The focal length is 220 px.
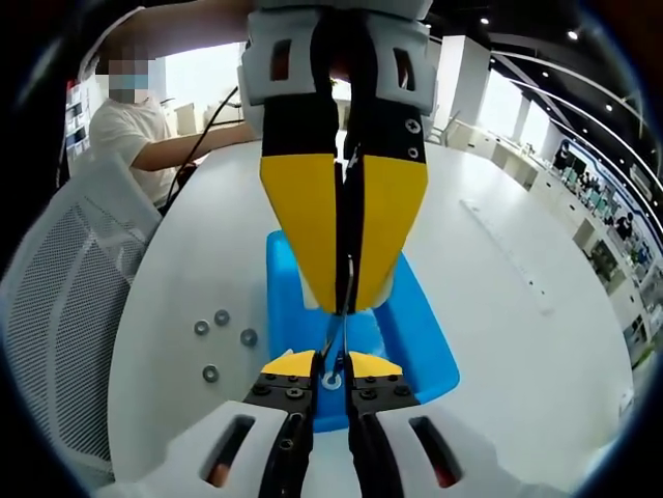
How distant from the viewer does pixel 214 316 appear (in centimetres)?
18.3

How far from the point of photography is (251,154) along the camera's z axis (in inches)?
18.42

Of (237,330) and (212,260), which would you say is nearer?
(237,330)

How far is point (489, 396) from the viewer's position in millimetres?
141

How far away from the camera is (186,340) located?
6.27 inches

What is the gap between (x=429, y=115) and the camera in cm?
6.1

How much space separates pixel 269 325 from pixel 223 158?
1.561ft

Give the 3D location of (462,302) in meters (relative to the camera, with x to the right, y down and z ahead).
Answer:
(0.152, 0.057, 0.223)

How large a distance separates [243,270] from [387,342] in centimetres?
16.6

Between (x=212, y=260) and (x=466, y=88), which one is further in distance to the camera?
(x=466, y=88)

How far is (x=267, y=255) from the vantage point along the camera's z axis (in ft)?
0.587

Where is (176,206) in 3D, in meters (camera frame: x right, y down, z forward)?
(-0.270, -0.081, 0.299)

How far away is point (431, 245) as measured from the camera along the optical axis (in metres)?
0.289

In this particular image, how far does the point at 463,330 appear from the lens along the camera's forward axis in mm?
197

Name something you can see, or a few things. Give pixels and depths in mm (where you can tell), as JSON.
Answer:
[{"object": "tweezers", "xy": [342, 322]}, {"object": "blue container", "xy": [414, 342], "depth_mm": 161}, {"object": "table", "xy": [156, 310], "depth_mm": 172}]

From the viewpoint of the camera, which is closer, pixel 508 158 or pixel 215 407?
pixel 215 407

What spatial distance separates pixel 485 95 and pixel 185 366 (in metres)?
4.982

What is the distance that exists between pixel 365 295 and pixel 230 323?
166 millimetres
